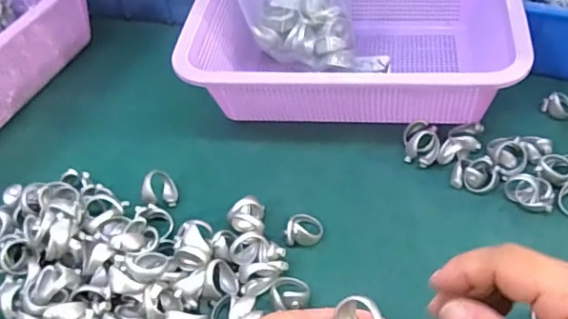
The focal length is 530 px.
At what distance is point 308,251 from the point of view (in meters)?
0.36

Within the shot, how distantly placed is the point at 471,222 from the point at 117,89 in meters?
0.34

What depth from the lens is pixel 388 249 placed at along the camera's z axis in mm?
357

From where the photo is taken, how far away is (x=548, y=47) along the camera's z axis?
1.377 feet

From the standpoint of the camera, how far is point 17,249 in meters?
0.38

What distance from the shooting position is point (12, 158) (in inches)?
18.06

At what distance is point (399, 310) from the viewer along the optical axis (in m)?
0.32

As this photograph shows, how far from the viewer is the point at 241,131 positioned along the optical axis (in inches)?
17.94

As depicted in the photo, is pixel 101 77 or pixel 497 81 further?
pixel 101 77

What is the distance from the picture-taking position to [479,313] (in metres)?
0.23

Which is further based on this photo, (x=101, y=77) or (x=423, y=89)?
(x=101, y=77)

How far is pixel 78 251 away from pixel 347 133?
0.22 m

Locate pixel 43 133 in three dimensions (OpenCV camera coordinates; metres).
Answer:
(-0.202, -0.022, 0.477)

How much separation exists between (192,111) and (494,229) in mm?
274

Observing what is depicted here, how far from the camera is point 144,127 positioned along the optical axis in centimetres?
47.3

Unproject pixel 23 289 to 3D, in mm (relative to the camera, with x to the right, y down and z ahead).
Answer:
(-159, 81, 348)

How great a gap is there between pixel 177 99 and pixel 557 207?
33.3cm

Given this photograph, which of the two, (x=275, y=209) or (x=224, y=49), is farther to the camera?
(x=224, y=49)

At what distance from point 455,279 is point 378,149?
19.6 cm

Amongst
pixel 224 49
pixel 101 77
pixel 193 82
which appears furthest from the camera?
pixel 101 77

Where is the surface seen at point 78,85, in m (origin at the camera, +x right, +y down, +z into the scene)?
(-0.192, -0.070, 0.527)

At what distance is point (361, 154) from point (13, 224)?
0.837 ft

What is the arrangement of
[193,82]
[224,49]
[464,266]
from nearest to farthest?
[464,266], [193,82], [224,49]
